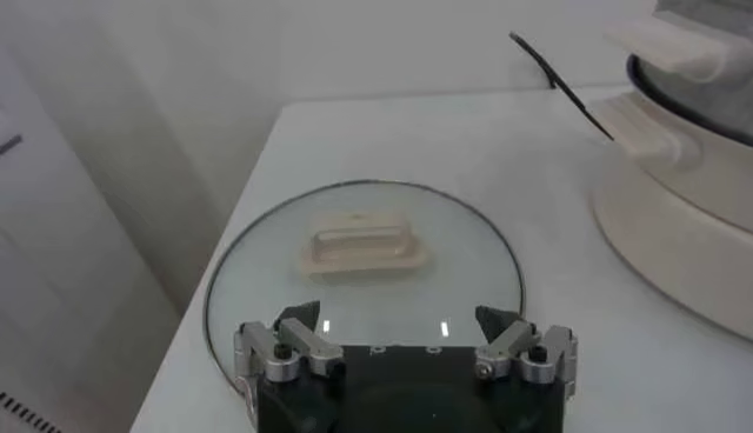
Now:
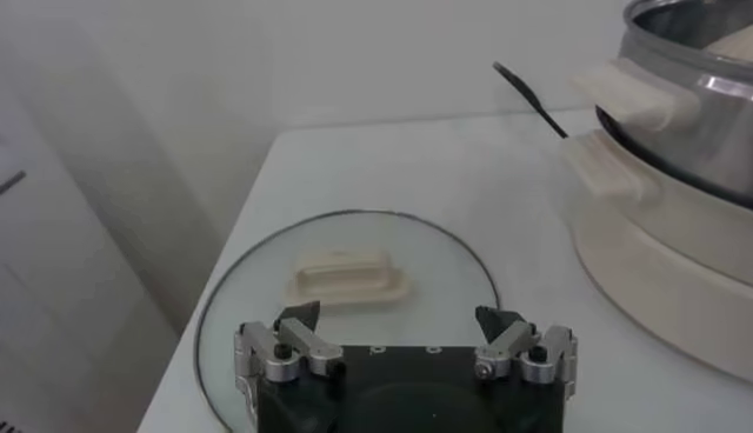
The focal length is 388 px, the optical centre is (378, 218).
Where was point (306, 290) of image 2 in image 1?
[322, 254]
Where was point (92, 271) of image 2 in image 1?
[93, 243]
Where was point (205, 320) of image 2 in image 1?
[214, 287]
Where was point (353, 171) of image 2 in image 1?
[364, 142]
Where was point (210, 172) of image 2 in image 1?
[213, 145]
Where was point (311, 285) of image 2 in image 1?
[327, 250]
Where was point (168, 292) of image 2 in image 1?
[169, 270]
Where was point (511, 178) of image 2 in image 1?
[527, 151]
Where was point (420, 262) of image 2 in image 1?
[437, 232]
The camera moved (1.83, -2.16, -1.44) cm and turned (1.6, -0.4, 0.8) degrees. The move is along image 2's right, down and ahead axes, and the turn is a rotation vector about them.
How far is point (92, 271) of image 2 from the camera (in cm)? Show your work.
Same point in image 1: (93, 243)
Lens distortion: small
With the camera's turn undone = (93, 243) rotated by (-1.6, 0.4, -0.8) degrees = (97, 258)
Shift in y = 258 − 271 = -13 px
Pixels from centre = 258 − 218 = 40 px
Depth = (focal length × move down − pixels from centre × move ahead) / shift = (388 × (-2.16) − 40 × (-1.44)) / (-13) = (-838.08 − (-57.6)) / (-13) = -780.48 / (-13) = 60.0 cm
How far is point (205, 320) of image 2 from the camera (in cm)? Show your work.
Same point in image 1: (214, 287)
Lens distortion: small
With the camera's turn undone = (214, 287) rotated by (-1.6, 0.4, -0.8) degrees = (217, 300)
Shift in y = 300 − 320 = -20 px
Pixels from centre = 300 − 218 = 82 px
Depth = (focal length × move down − pixels from centre × move ahead) / shift = (388 × (-2.16) − 82 × (-1.44)) / (-20) = (-838.08 − (-118.08)) / (-20) = -720 / (-20) = 36.0 cm
